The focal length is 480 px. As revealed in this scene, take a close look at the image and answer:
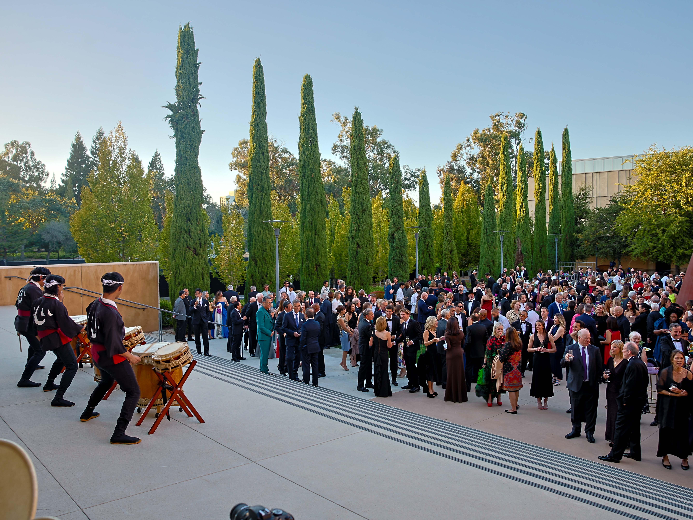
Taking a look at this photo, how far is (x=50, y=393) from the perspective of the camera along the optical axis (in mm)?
6848

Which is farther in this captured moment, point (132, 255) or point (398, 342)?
point (132, 255)

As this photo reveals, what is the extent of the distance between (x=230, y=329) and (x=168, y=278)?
1015 centimetres

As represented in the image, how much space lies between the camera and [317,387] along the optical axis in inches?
402

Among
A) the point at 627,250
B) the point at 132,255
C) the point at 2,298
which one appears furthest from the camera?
the point at 627,250

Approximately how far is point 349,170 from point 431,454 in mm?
48474

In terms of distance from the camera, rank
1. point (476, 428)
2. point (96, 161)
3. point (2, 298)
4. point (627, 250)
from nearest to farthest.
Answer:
1. point (476, 428)
2. point (2, 298)
3. point (627, 250)
4. point (96, 161)

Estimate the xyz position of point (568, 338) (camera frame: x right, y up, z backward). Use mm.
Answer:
(4480, -1577, -9559)

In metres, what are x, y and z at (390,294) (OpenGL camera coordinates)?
(1.71, -1.34, -18.50)

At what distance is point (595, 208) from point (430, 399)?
41.7 m

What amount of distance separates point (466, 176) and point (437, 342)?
5016 cm

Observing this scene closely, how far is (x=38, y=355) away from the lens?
6.85 m

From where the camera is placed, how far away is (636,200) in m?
35.3

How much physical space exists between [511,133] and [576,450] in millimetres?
53315

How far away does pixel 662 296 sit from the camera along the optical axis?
1297 cm

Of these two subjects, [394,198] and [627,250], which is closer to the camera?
[394,198]

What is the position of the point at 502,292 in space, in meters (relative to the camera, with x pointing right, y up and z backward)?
(4.90, -1.01, -14.95)

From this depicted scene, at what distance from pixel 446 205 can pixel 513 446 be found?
31906mm

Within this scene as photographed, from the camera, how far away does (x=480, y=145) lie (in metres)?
55.4

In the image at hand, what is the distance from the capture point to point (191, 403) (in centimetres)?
674

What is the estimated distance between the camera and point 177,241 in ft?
68.6

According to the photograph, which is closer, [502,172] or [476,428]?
[476,428]

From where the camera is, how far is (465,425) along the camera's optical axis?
8.07m
